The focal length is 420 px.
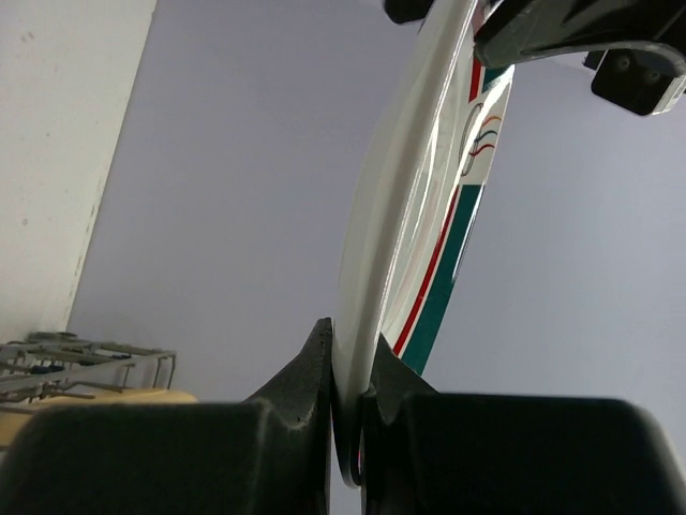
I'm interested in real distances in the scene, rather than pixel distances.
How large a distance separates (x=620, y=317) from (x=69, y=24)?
88.9 centimetres

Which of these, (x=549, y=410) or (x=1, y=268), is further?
(x=1, y=268)

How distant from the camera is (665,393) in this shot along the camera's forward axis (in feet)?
2.365

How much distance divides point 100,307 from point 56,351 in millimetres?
122

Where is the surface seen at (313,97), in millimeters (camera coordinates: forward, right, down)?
(698, -57, -271)

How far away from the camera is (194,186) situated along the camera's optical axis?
64.1 centimetres

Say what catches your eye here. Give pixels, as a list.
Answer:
- plate (413, 215)

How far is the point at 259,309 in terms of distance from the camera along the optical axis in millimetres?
635

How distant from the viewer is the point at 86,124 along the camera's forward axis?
0.527 meters

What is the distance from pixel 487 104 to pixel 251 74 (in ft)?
1.894

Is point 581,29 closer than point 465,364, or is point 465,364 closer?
point 581,29

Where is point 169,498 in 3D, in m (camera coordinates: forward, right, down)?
(0.029, -0.013, 0.017)

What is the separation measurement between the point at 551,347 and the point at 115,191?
72.5cm

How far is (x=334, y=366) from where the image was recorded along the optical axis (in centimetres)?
9.8

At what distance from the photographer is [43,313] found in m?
0.514

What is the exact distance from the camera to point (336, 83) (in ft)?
2.324

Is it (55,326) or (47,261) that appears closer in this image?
(47,261)

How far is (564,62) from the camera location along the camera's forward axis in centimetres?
75.2
